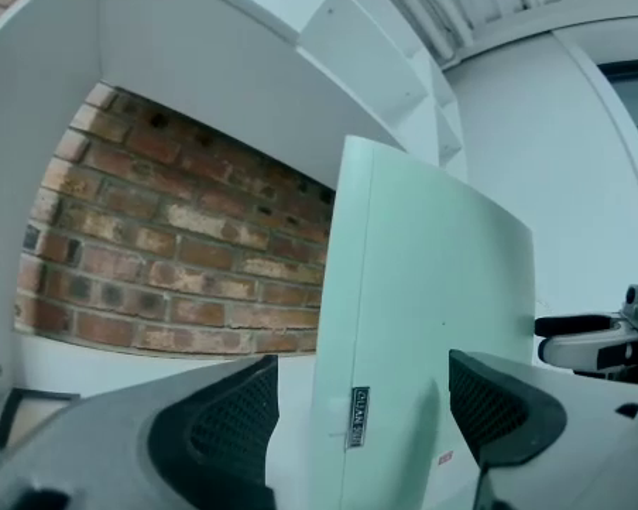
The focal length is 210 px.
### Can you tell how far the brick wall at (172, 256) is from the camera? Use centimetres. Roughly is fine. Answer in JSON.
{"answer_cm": 39}

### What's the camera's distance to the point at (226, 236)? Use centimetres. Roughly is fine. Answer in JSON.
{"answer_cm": 46}

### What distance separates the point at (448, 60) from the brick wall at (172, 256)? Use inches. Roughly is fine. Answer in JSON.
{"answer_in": 70}

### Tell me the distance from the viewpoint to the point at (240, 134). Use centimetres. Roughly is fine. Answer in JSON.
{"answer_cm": 39}

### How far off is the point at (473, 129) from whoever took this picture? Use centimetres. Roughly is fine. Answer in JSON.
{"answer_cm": 88}

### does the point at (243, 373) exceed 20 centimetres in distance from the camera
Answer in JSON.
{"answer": false}

